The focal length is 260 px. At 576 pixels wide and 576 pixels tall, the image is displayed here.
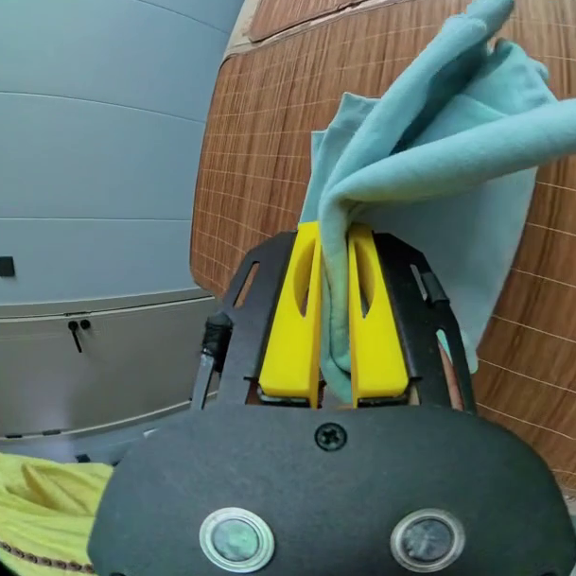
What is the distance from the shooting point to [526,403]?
176mm

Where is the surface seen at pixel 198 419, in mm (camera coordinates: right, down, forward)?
(-22, 31, 58)

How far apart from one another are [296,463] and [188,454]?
0.024 m

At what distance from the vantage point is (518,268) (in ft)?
0.554

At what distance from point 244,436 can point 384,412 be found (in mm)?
31

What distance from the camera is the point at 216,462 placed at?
51 millimetres

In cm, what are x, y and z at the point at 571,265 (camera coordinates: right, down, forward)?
(22.9, -0.5, 13.3)

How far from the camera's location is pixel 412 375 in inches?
2.54

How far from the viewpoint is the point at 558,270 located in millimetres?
143

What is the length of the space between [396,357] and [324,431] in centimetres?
3.0

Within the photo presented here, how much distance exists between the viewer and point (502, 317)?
0.186 meters

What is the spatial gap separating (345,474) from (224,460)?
0.98 inches

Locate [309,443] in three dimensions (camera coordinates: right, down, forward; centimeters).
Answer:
(0.3, 3.3, 5.2)

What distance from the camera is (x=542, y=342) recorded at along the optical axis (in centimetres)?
16.2

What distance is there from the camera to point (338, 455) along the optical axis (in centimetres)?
4.9

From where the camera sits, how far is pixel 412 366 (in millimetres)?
66
